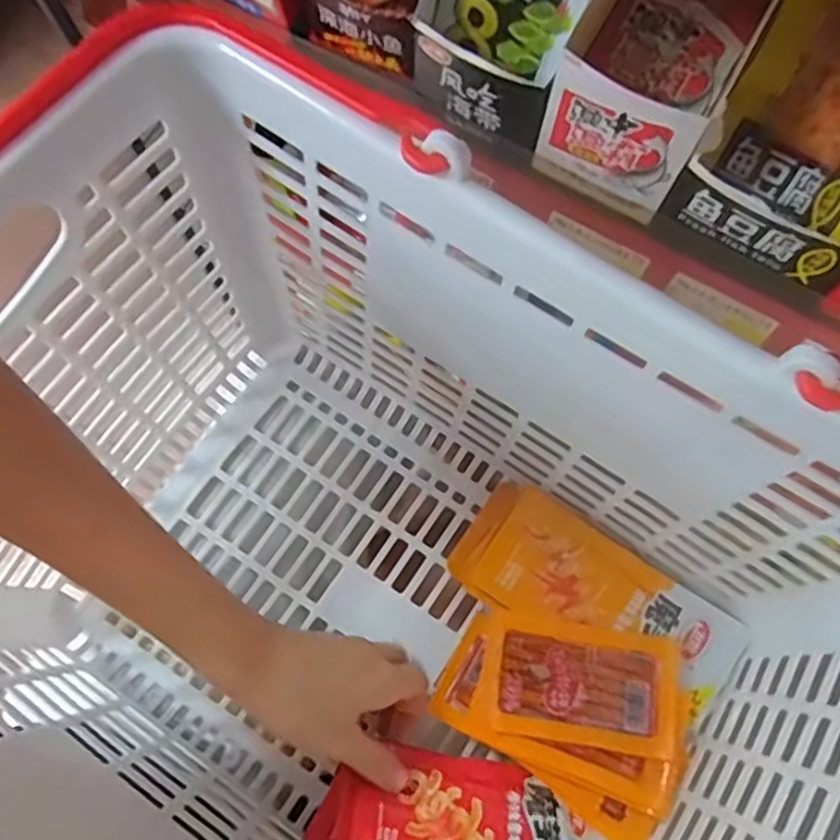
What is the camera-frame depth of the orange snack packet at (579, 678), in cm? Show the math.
Opposite edges: (480, 670), (681, 706)
Actual size parallel to the image plane ≈ 11.5 cm
Size in the image = √((681 - 480)² + (706 - 670)²) = 204 px
Focal length ≈ 710 px
Depth = focal length · actual size / size in the image = 710 · 11.5 / 204 = 40.0 cm
